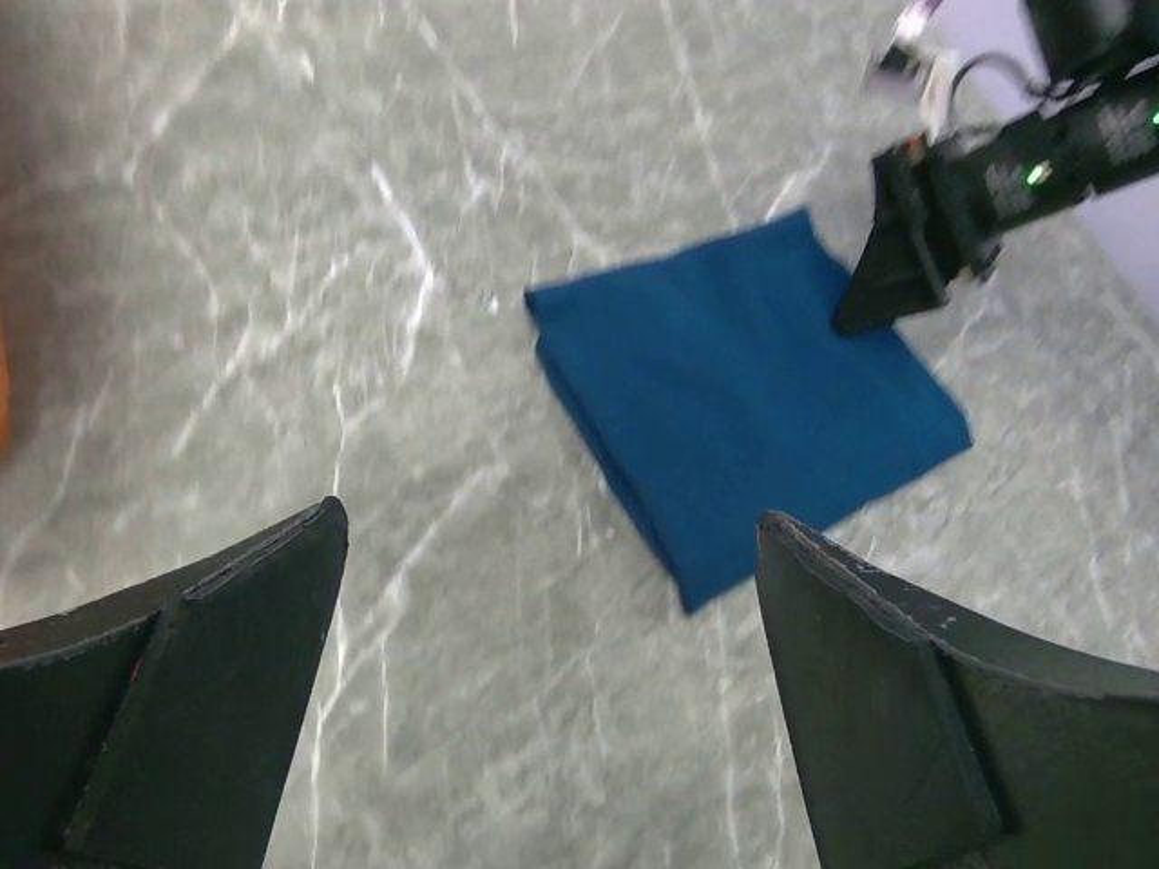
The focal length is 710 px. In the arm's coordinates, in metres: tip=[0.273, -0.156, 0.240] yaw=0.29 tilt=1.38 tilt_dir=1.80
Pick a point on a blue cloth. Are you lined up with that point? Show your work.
Blue cloth: at (698, 366)
Going straight down, the gripper lands at: (429, 687)
Error right in the image ≈ 0.148 m
Error up in the image ≈ 0.204 m
Image right, in the arm's axes = (cos(yaw), sin(yaw)) = (cos(0.29), sin(0.29)) = (0.958, 0.286)
Image up, in the arm's axes = (-sin(yaw), cos(yaw)) = (-0.286, 0.958)
Move = error right × image right + error up × image up = 0.148 × (0.958, 0.286) + 0.204 × (-0.286, 0.958) = (0.083, 0.238) m
Goal = tip + move = (0.273, -0.156) + (0.083, 0.238) = (0.356, 0.082) m
Length of the move = √(0.083² + 0.238²) = 0.252 m
Lined up (within 0.02 m)? 0.252 ≥ 0.02, so no
